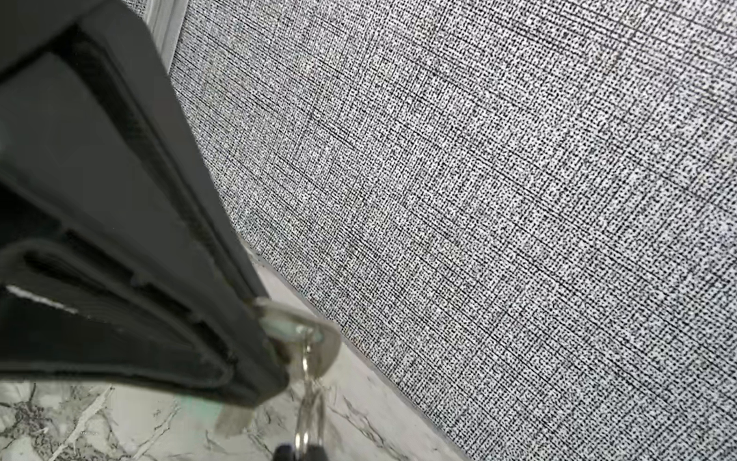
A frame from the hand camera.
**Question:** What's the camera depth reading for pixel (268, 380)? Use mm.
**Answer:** Approx. 100 mm

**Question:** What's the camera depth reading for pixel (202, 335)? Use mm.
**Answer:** Approx. 88 mm

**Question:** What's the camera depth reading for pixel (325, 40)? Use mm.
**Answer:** Approx. 552 mm

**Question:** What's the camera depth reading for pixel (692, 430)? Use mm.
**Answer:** Approx. 445 mm

